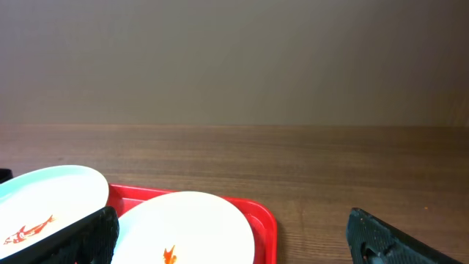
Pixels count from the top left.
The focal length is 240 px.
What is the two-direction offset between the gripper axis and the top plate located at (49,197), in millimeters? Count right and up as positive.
[-284, -173]

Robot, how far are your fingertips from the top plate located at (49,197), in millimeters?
396

